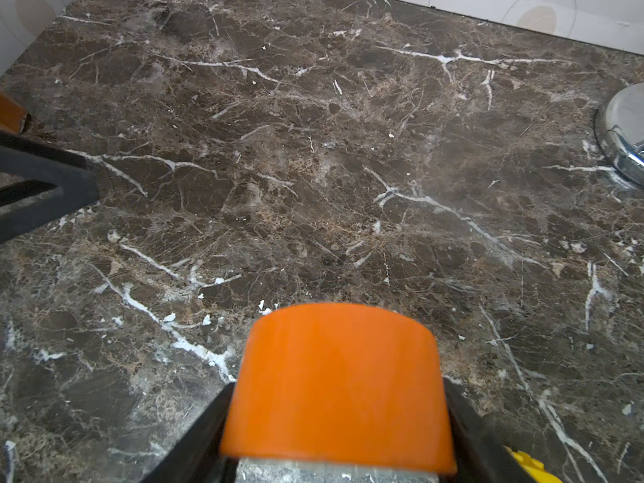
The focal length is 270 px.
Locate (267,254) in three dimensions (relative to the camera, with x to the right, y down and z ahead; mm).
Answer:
(-60, 13, 307)

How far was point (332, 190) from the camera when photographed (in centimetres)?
32.7

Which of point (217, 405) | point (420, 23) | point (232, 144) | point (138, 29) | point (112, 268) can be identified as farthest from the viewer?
point (138, 29)

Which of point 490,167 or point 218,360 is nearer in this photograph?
point 218,360

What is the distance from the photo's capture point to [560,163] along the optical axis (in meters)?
0.318

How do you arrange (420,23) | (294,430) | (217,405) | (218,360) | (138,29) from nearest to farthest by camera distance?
(294,430), (217,405), (218,360), (420,23), (138,29)

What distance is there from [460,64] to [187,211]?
416mm

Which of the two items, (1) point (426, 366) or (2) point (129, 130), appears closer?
(1) point (426, 366)

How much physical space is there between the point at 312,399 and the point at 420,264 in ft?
0.836

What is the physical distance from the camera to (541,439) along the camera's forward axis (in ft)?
0.765

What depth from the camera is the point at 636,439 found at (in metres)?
0.227

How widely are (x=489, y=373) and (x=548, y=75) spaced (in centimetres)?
38.8

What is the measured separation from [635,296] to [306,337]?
15.24 inches

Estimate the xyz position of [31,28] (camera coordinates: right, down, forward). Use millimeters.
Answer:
(-483, -332, 480)

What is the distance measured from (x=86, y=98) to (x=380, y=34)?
432 millimetres

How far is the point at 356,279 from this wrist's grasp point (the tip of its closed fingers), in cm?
19.8

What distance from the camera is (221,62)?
1.327ft

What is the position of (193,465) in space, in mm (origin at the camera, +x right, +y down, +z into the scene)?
(-32, 53, 71)

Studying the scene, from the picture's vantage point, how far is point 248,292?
0.294m

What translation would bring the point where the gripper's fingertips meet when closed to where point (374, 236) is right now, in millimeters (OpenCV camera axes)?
(54, -55, 209)

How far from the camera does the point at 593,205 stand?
11.73 inches

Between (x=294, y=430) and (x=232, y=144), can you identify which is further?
(x=232, y=144)

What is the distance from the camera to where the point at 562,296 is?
26.9cm

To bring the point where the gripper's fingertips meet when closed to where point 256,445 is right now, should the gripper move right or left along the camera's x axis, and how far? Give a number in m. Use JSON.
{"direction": "left", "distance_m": 0.021}

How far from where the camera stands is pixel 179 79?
39.9 centimetres

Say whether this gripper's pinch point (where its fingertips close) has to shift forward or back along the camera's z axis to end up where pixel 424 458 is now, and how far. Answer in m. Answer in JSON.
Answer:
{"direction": "back", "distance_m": 0.035}

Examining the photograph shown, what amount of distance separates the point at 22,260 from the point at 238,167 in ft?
0.839
